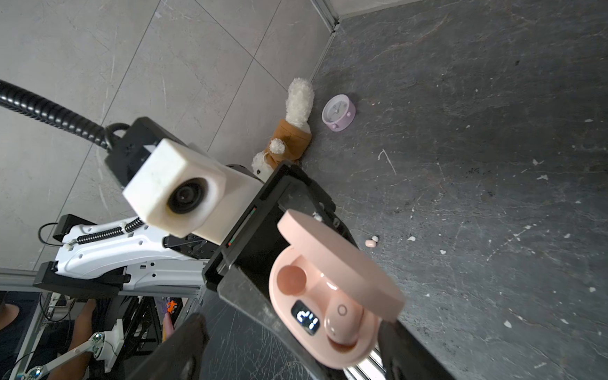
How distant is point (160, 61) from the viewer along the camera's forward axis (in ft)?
1.854

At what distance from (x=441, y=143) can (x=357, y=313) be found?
1.491 ft

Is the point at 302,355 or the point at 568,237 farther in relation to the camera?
the point at 568,237

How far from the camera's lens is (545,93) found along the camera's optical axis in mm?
390

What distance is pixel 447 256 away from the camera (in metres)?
0.398

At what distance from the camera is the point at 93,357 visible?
39.83 inches

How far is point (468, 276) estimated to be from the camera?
0.373 meters

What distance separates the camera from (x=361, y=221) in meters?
0.513

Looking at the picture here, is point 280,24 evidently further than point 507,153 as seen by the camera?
Yes

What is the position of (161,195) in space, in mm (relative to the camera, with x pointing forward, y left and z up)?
(93, 58, -2)

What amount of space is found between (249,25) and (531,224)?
2.512 ft

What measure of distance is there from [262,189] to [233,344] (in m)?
0.627

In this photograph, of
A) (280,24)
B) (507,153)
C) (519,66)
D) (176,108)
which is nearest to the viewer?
(507,153)

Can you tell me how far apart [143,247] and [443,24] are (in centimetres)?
70.5

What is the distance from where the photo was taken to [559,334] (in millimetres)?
303

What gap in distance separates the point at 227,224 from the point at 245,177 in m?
0.033

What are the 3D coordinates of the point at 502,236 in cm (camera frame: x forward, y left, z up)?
(36.5, -29.6, -6.5)

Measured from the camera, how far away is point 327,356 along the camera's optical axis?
4.02 inches

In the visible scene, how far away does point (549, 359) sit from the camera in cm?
30.2

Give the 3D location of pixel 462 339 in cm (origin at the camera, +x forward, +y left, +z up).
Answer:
(35.4, -23.3, -20.7)

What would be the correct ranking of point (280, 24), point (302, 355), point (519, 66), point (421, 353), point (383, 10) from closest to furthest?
point (421, 353), point (302, 355), point (519, 66), point (383, 10), point (280, 24)

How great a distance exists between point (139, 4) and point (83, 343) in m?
1.267

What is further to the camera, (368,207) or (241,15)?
(241,15)
